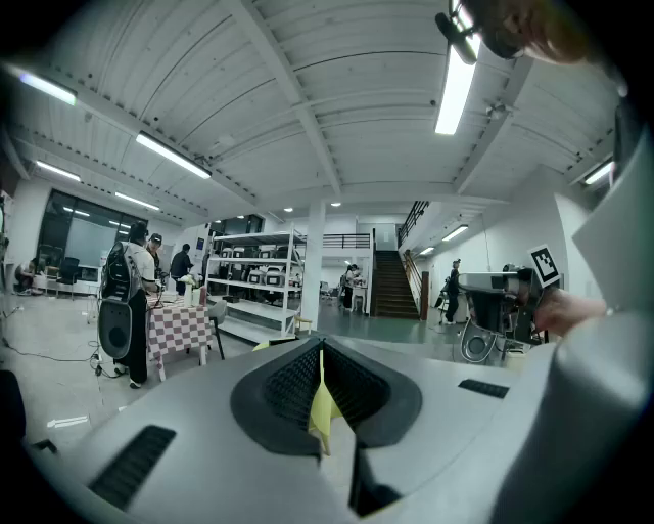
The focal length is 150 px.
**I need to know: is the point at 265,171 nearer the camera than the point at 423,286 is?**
yes

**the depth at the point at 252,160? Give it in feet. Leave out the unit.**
6.5

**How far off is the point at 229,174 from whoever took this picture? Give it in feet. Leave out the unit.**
7.5

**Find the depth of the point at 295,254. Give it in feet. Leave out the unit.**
7.8

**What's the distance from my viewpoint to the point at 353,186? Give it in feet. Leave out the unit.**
8.4

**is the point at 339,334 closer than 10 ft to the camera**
yes

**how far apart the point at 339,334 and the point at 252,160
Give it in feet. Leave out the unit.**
10.3

